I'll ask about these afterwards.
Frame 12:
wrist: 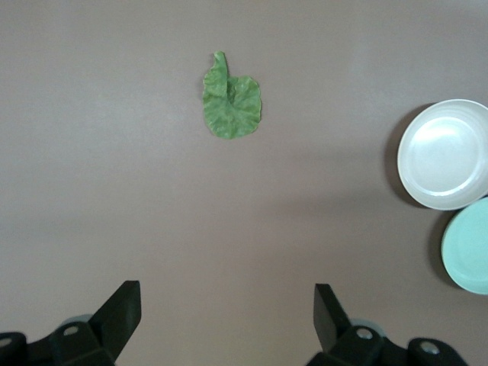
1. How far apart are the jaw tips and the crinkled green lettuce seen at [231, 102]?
42.0 cm
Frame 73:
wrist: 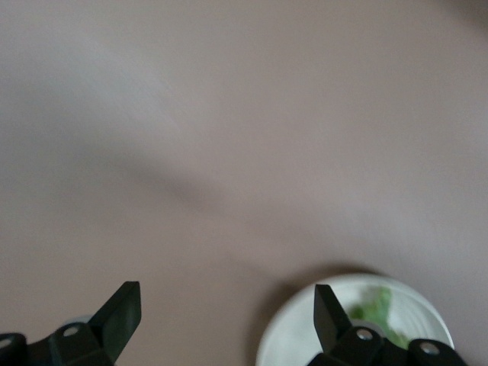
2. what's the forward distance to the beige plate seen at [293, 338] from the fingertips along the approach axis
12.5 cm
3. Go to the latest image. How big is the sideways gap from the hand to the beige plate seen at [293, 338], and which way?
right 5.7 cm
